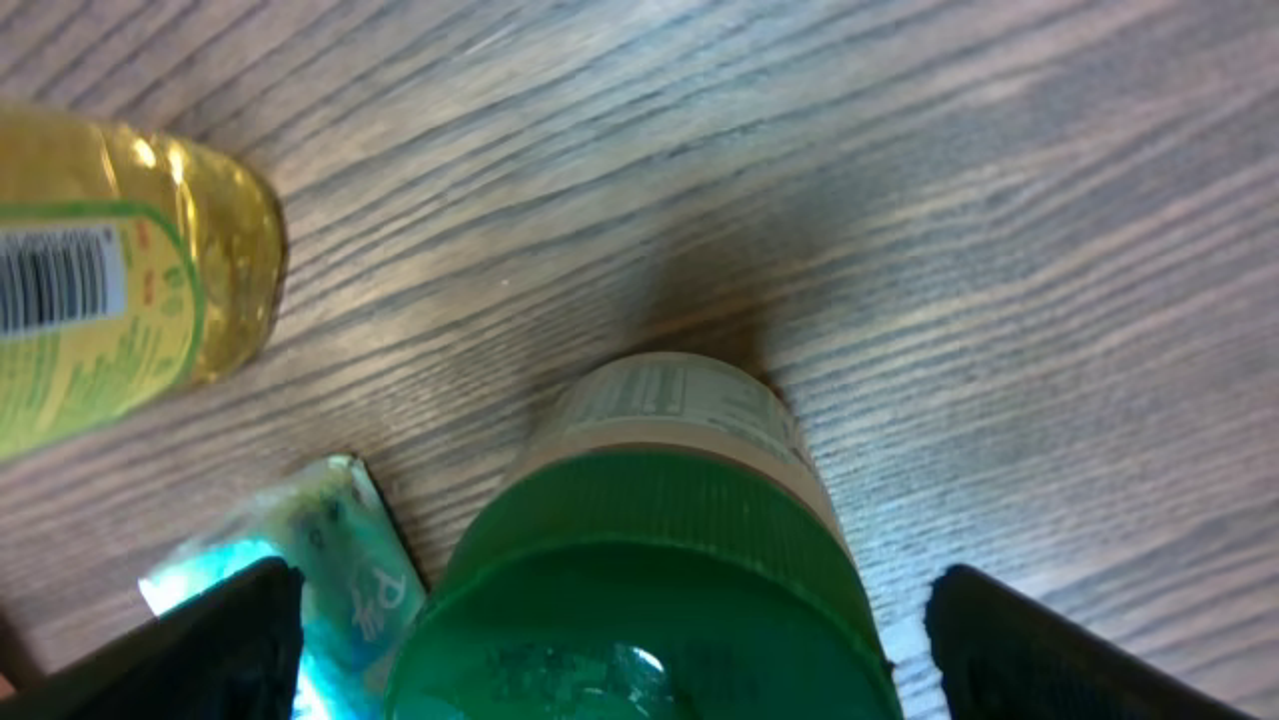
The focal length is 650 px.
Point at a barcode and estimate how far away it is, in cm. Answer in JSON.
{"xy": [64, 287], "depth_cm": 10.3}
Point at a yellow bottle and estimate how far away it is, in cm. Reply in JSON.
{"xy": [140, 219], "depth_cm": 11.7}
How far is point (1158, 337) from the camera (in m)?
0.140
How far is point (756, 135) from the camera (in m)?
0.138
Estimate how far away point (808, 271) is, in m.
0.144
